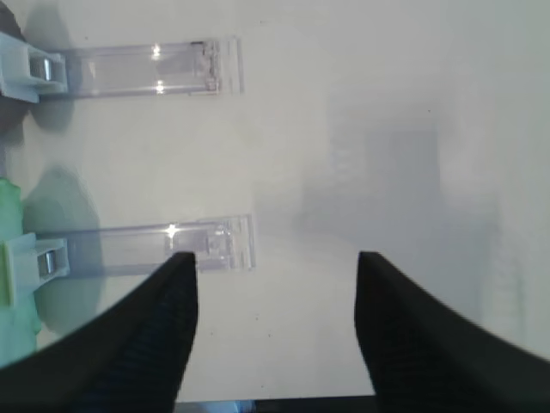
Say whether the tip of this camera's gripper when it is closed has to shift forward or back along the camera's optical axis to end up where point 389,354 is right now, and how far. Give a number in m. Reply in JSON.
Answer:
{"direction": "back", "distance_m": 0.029}

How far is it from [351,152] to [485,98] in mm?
99

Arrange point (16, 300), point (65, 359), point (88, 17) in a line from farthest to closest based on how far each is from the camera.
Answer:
point (88, 17)
point (16, 300)
point (65, 359)

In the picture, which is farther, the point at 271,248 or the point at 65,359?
the point at 271,248

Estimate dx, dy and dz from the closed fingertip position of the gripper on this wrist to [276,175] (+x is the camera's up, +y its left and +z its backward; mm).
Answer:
(37, 0, -170)

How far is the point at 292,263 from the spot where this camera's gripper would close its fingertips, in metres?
0.18

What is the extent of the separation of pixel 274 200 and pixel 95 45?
0.16 m

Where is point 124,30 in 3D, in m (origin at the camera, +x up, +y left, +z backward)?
(0.110, 0.104, -0.286)

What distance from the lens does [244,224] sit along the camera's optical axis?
295mm

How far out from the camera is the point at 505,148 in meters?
0.29

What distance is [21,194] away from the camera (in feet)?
0.96

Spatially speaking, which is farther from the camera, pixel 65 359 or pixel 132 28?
pixel 132 28

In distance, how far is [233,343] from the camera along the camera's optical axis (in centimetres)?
30.0

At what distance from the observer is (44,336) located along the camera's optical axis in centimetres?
29.9

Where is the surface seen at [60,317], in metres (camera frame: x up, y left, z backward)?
(-0.088, 0.153, -0.298)

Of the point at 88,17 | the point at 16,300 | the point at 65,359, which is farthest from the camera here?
the point at 88,17

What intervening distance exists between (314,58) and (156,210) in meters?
0.15

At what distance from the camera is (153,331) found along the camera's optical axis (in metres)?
0.08

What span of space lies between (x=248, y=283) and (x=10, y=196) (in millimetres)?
159

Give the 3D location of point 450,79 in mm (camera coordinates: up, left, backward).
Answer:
(78, -119, -289)

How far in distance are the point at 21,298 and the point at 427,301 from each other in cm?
24.2

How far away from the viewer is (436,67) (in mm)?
289

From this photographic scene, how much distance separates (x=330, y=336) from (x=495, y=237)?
0.444ft

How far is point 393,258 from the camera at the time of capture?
29.7 cm

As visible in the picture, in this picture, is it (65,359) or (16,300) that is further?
(16,300)

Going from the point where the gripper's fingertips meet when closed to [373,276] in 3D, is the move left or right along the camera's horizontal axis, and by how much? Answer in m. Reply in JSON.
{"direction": "right", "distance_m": 0.024}

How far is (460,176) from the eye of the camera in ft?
0.96
